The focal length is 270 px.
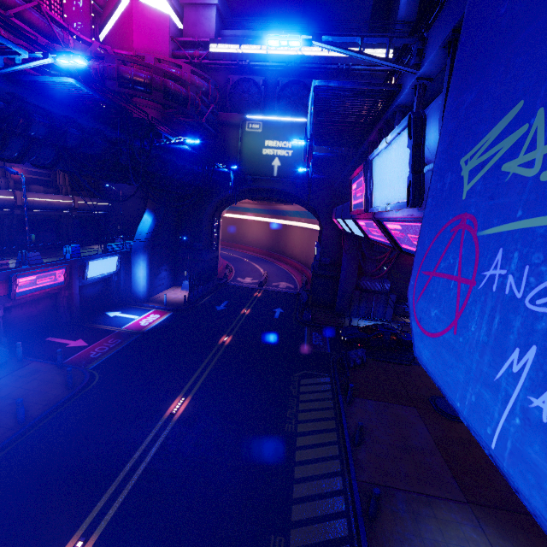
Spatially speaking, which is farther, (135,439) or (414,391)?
(414,391)

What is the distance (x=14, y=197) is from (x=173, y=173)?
37.8ft

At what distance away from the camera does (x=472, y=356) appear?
8.80 ft

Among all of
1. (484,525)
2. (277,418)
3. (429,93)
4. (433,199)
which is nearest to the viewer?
(433,199)

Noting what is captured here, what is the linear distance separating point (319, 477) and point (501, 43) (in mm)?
12424

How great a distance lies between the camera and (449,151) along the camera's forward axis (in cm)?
367

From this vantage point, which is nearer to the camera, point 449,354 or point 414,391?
point 449,354

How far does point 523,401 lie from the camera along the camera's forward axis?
203 cm

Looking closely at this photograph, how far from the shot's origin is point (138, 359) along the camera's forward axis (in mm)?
16625

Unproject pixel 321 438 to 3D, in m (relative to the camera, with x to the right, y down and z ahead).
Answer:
(2.12, 7.25, 11.99)

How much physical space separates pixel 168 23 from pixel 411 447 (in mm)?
39562

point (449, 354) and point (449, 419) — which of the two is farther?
point (449, 419)

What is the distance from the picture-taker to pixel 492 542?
332 inches

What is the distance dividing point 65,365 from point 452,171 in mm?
19003

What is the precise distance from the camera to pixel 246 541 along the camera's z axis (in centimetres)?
798

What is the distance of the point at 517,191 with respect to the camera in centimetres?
236

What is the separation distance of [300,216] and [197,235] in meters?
22.2

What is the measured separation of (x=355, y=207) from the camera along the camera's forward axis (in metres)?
11.1

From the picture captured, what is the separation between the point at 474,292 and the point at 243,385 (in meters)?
14.3

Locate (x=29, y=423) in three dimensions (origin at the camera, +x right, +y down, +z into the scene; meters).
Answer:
(-9.85, 6.05, 11.04)

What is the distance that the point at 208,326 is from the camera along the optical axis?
878 inches

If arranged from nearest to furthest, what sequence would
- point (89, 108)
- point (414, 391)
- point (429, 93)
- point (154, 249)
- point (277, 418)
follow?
point (429, 93), point (89, 108), point (277, 418), point (414, 391), point (154, 249)

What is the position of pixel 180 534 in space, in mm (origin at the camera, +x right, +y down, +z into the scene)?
(-2709, 7626, 7988)
